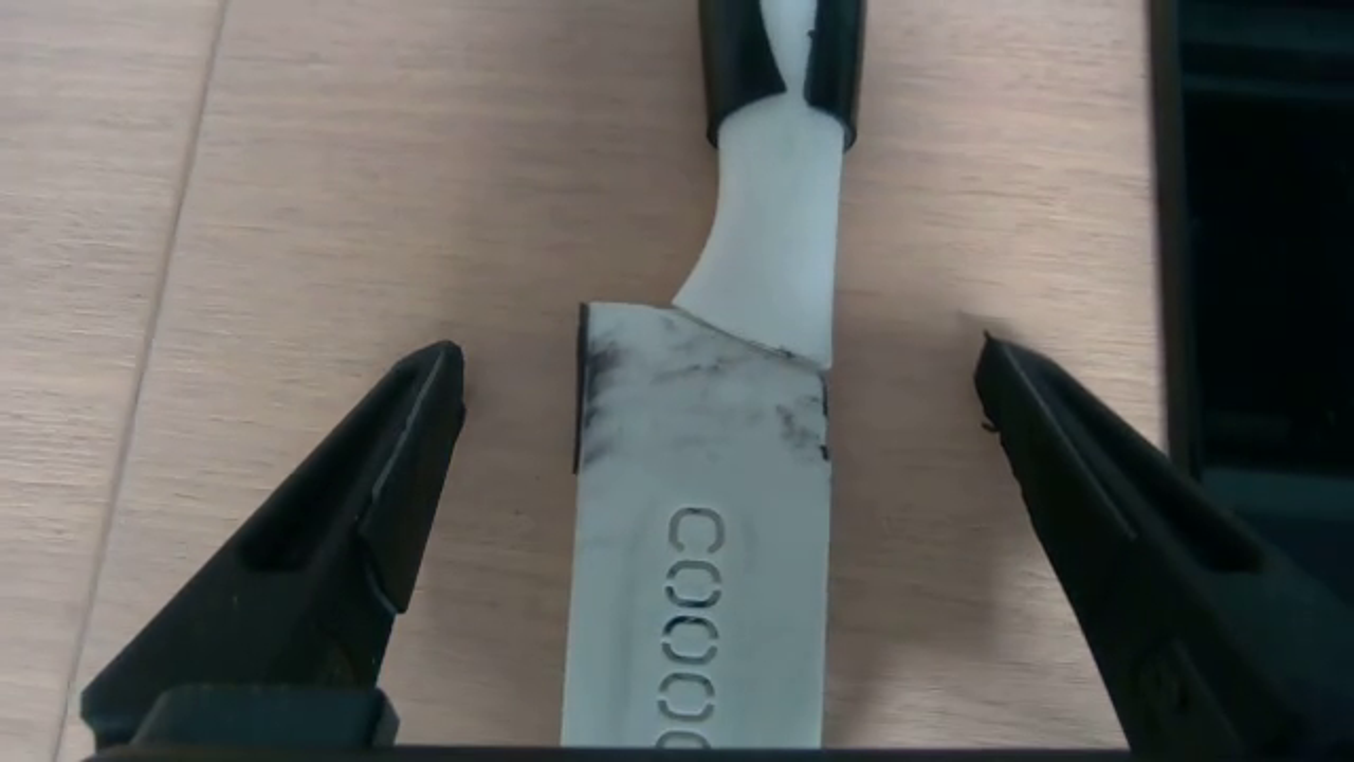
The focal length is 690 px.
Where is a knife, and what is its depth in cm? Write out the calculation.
Location: (709, 498)
Opposite edges: (578, 365), (828, 380)
Apparent size = sqrt((828 - 578)^2 + (380 - 365)^2) = 250 px
True size ≈ 4.2 cm
Depth = focal length * true size / apparent size = 690 * 4.2 / 250 = 11.6 cm
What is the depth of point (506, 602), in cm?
12.4
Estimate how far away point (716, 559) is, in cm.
10.8
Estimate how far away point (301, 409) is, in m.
0.13
